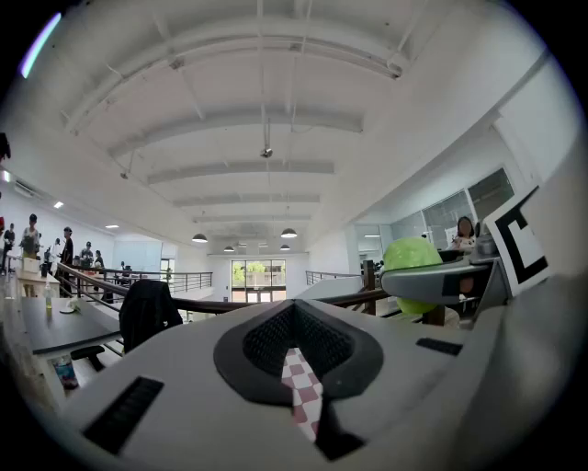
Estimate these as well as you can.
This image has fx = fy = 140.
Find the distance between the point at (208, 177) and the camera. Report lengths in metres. 3.15 metres.
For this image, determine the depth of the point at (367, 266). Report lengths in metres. 2.21 metres.
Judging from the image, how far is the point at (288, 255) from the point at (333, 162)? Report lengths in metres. 4.57 metres.
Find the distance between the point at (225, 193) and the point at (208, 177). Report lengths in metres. 0.90 metres.
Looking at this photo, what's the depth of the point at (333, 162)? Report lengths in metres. 3.10 metres.
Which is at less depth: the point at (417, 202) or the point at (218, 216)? The point at (417, 202).
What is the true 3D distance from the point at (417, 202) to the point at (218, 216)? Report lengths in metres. 6.30 metres.
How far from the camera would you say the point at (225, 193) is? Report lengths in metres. 4.02 metres.
